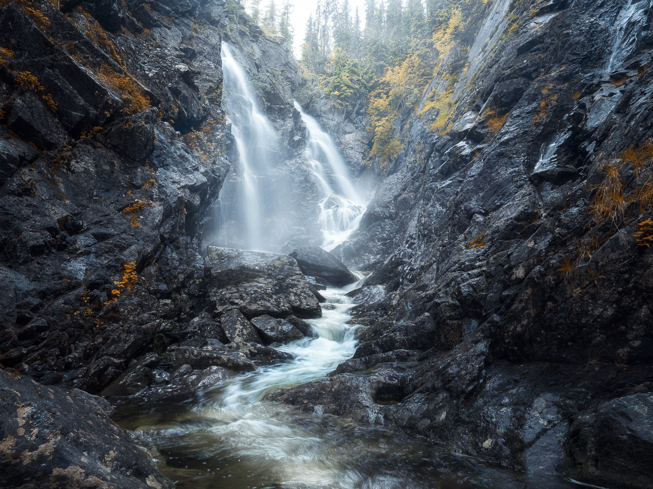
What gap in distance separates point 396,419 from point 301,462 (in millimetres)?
1671

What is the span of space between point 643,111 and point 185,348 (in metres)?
11.3

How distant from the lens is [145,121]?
10.9m

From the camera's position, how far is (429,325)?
7.15 meters

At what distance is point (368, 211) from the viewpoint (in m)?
23.7

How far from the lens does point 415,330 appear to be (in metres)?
7.30

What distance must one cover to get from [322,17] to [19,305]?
219ft

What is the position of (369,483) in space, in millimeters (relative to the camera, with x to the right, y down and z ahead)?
(496, 2841, 3847)

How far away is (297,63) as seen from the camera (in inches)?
1479

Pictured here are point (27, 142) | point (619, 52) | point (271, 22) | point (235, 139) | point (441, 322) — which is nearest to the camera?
point (441, 322)

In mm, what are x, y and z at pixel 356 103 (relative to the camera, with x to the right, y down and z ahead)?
(3290, -15742, 36237)

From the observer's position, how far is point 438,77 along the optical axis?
23436 mm

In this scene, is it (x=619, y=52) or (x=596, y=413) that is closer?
(x=596, y=413)

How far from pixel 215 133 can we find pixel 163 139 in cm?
369

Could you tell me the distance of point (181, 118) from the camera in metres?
14.0

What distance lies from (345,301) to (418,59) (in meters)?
23.3

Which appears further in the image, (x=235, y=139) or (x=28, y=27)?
(x=235, y=139)

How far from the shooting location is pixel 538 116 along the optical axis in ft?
37.0

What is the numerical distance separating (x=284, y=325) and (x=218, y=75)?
1448 centimetres

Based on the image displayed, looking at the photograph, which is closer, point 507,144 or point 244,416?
point 244,416

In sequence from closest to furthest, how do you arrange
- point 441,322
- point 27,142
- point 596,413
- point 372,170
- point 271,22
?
1. point 596,413
2. point 441,322
3. point 27,142
4. point 372,170
5. point 271,22

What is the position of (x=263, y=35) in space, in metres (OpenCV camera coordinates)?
(-6.71, -22.22, 33.95)

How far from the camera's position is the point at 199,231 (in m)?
14.8
